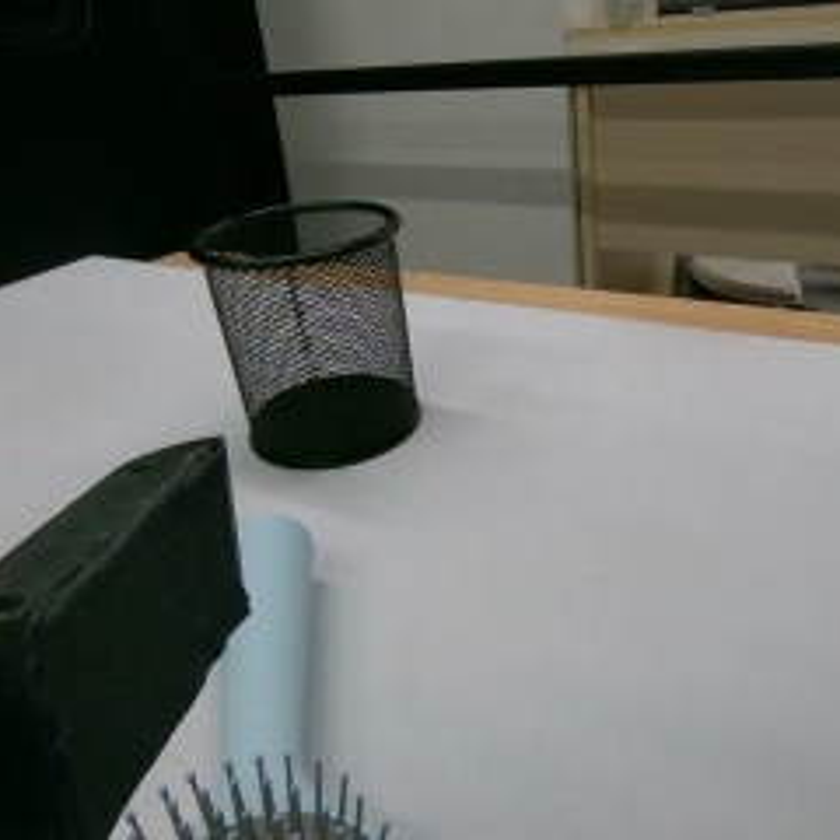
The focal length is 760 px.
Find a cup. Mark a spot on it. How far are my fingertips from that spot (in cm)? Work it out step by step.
Where the fingertips would meet: at (569, 463), depth ≈ 11.2 cm
Cup: at (295, 260), depth ≈ 28.8 cm
Ahead = object depth − fingertip depth = 28.8 − 11.2 = 17.6 cm
Right of the fingertips ≈ -9.0 cm
Down from the fingertips ≈ -6.7 cm
Total distance = √(ahead² + right² + down²) = √(17.6² + (-9.0)² + (-6.7)²) = 20.9 cm
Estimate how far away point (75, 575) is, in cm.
6.4
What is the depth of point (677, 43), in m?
1.279
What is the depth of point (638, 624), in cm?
23.8
